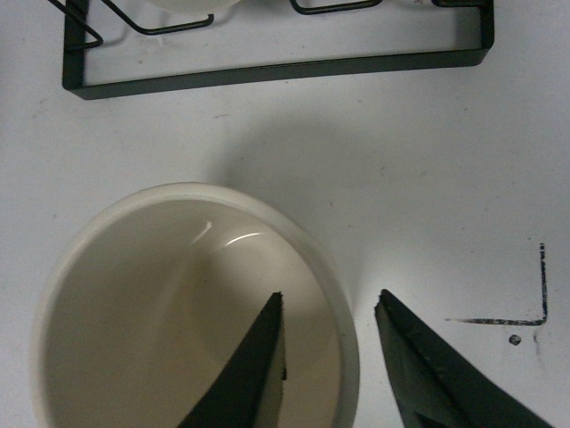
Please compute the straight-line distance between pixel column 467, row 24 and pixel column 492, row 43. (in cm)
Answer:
1.8 centimetres
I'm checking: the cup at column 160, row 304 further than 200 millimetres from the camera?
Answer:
no
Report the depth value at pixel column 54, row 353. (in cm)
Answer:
10.3 centimetres
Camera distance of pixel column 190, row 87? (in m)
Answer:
0.199 metres
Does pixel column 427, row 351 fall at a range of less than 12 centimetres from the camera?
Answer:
yes
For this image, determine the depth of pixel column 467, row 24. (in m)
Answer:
0.170 metres
